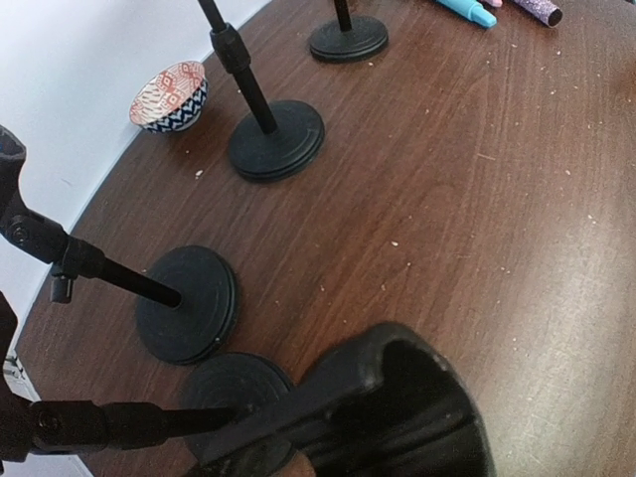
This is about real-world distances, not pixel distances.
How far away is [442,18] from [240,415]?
557 millimetres

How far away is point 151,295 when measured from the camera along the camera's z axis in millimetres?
246

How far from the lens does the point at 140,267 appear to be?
0.328 meters

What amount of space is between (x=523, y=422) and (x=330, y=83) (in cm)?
40.4

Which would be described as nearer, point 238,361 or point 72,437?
point 72,437

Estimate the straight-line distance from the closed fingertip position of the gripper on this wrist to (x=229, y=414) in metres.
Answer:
0.166

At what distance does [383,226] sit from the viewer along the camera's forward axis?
0.287 m

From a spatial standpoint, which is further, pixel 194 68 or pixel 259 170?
pixel 194 68

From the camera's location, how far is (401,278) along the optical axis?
0.870 ft

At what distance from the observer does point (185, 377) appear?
269mm

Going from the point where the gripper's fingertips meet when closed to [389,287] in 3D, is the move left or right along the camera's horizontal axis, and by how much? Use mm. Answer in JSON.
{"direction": "right", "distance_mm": 49}

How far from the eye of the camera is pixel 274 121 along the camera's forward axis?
328 millimetres

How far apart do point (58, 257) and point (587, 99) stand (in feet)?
1.752

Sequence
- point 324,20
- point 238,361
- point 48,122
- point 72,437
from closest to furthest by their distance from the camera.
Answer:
point 72,437 → point 238,361 → point 48,122 → point 324,20

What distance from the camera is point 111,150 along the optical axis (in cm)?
43.3

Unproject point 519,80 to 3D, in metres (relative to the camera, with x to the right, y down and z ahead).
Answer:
(0.232, -0.202, 0.324)

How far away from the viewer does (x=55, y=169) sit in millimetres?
360

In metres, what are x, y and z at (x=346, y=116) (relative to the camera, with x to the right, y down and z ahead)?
(0.021, -0.145, 0.348)

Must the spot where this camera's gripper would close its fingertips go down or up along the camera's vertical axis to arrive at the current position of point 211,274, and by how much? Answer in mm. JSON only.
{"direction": "up", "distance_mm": 30}

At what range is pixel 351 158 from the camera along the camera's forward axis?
0.323 metres

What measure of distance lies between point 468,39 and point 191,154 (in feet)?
1.314

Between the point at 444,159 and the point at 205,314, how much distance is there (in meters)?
0.261

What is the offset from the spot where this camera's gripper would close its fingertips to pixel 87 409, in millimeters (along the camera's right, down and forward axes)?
(-103, 16, 13)

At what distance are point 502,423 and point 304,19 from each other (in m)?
0.595

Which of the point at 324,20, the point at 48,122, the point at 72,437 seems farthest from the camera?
the point at 324,20

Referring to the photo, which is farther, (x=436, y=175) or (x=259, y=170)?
(x=259, y=170)

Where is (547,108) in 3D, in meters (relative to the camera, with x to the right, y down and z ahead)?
(0.249, -0.159, 0.301)
